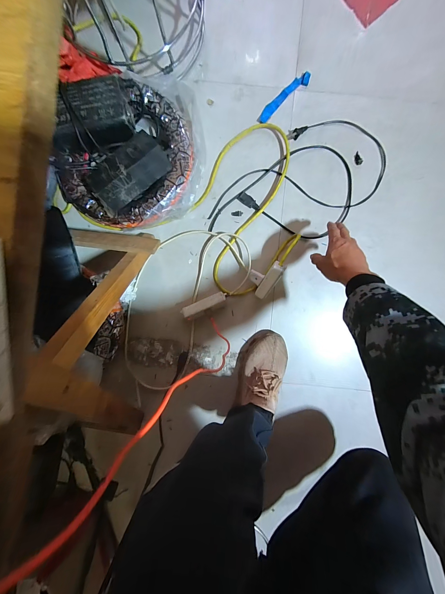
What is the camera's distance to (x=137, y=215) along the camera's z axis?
22.77 inches

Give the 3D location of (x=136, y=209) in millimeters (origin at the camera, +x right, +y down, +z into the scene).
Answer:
(-213, -217, 575)

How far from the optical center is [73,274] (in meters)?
0.530

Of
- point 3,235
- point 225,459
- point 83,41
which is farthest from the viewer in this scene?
point 83,41

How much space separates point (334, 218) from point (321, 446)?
64.6 cm

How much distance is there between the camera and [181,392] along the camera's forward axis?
653mm

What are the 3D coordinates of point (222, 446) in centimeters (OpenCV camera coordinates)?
(0.0, 26.8, 41.8)

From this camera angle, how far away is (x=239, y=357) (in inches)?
25.82

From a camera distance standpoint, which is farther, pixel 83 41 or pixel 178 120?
pixel 83 41

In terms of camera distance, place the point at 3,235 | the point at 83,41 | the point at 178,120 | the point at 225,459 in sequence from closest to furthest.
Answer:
the point at 3,235 → the point at 225,459 → the point at 178,120 → the point at 83,41

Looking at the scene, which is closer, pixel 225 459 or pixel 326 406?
pixel 225 459

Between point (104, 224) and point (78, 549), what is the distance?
763 millimetres

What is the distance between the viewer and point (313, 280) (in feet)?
2.073

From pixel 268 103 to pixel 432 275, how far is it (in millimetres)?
646

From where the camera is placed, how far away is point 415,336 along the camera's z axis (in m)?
0.277

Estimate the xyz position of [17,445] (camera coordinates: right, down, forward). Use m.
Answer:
(-0.102, 0.074, 0.115)

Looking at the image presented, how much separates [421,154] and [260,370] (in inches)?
27.98

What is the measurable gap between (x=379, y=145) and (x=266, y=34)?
41.6cm

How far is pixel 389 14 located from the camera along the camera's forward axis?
1.964 ft

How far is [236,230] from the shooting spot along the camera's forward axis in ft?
2.075

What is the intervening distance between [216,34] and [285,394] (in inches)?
38.33

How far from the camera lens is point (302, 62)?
23.93 inches

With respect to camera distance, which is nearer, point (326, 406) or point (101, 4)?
point (101, 4)
